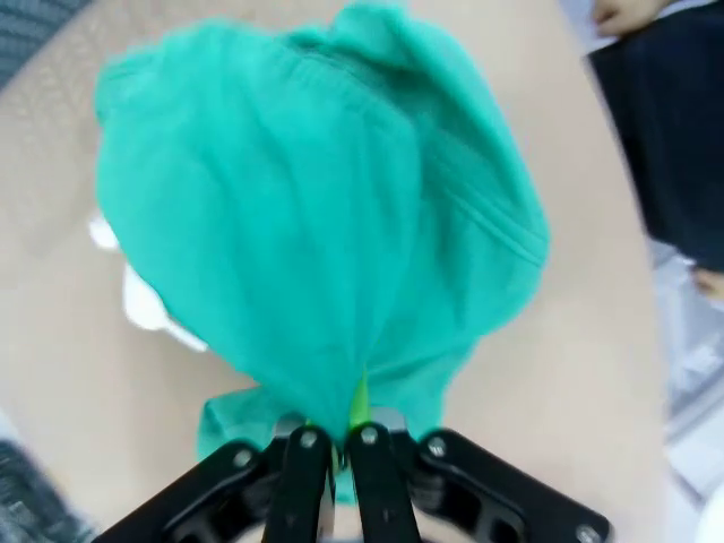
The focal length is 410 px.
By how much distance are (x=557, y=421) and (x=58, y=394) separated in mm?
433

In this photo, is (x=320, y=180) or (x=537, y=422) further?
(x=537, y=422)

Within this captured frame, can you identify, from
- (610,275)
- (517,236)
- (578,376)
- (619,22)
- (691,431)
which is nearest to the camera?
(517,236)

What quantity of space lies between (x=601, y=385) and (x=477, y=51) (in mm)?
279

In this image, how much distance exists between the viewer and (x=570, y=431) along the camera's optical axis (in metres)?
0.31

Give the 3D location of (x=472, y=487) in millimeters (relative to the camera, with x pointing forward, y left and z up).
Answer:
(85, -26, -48)

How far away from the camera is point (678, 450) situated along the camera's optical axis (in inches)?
54.04

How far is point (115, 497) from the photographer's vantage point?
1.034 ft

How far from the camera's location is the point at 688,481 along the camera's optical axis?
3.958ft

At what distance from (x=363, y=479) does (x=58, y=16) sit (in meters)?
0.32

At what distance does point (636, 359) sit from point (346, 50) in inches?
12.89

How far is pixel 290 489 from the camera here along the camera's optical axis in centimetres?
8.7

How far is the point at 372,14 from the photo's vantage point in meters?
0.15

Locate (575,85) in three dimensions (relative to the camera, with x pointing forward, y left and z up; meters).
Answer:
(0.230, -0.145, 0.134)

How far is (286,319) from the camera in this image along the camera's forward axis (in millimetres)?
133

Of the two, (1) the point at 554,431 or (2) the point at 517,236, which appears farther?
(1) the point at 554,431

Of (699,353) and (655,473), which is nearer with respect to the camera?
(655,473)

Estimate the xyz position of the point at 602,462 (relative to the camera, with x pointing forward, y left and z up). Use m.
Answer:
(0.331, -0.238, -0.178)

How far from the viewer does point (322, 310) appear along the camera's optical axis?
0.13 metres

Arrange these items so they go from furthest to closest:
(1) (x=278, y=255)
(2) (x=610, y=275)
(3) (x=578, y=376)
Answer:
(3) (x=578, y=376) > (2) (x=610, y=275) > (1) (x=278, y=255)

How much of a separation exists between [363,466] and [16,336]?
34.4 cm

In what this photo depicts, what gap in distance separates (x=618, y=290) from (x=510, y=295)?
0.15m

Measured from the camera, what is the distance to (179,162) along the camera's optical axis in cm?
13.9
